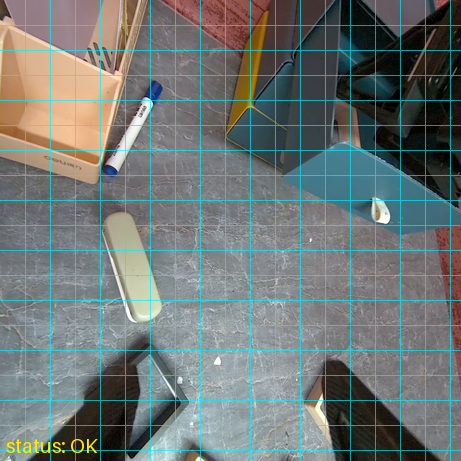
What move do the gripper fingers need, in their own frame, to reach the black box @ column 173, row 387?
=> About 5.9 cm left, 16.5 cm down and 10.4 cm forward.
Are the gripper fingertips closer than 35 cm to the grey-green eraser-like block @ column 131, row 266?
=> Yep.
